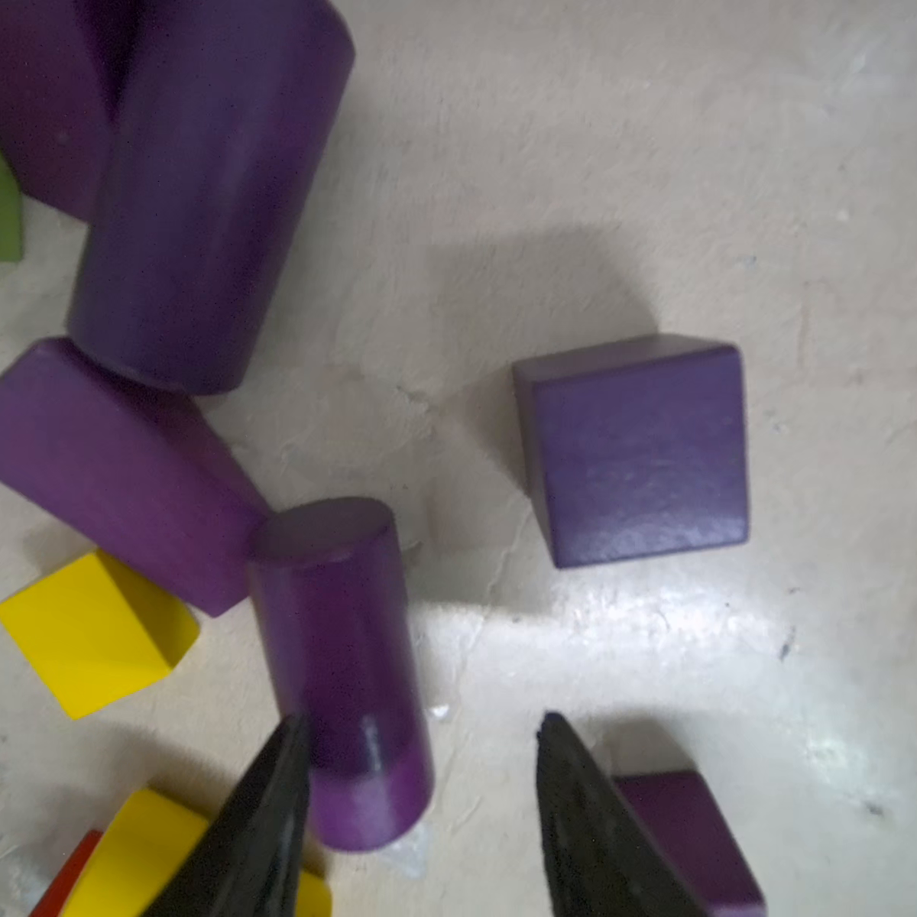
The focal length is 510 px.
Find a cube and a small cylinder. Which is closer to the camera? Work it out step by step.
Cube: pixel (102, 632), depth ≈ 11.0 cm
Small cylinder: pixel (325, 575), depth ≈ 8.9 cm
Compare the depths: 8.9 < 11.0
Closer: small cylinder
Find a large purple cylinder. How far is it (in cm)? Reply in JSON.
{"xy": [239, 68], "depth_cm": 7.1}
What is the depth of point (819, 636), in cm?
11.5
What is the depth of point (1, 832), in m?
0.15
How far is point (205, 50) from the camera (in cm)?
7.0
